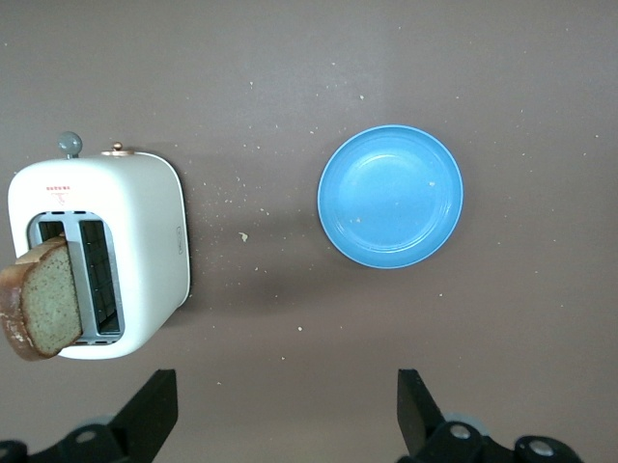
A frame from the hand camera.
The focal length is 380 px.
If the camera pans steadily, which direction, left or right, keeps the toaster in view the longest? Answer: left
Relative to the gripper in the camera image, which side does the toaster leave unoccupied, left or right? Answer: right
